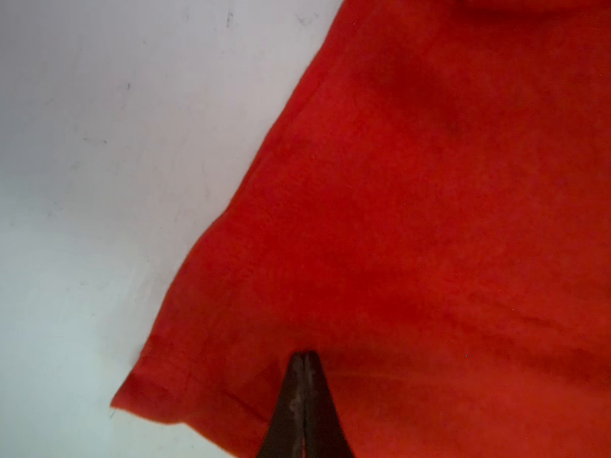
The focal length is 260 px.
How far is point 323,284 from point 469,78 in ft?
0.273

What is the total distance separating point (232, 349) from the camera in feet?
0.322

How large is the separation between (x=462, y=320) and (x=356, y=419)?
0.052m

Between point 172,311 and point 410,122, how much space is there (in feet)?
0.362

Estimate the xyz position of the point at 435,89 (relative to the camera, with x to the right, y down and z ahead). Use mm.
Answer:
(45, -45, 89)

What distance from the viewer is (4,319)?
105 mm

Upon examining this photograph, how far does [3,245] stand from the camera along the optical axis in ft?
0.336

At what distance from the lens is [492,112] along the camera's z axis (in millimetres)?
88

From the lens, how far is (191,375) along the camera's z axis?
0.326 feet

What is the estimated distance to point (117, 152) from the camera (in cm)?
9.7

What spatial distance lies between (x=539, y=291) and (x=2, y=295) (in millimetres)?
207

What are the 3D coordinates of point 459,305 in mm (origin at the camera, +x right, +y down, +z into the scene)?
(54, 25, 92)

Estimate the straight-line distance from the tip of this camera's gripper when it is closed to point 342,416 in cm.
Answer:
2.4

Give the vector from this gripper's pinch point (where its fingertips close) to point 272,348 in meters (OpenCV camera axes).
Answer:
(-0.009, -0.007, 0.003)

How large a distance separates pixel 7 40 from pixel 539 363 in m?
0.228

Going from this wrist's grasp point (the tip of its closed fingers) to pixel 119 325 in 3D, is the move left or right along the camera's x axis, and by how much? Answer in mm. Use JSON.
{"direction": "left", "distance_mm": 72}

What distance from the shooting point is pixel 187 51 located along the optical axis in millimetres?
93

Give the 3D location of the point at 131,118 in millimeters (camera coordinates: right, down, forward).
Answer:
(-67, -40, 96)

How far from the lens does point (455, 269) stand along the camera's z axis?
0.092 metres

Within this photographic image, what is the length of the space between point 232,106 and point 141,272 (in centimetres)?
7.1

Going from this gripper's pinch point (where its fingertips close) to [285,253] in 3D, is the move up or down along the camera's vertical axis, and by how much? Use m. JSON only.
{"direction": "up", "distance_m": 0.041}

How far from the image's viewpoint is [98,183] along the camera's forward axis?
99mm
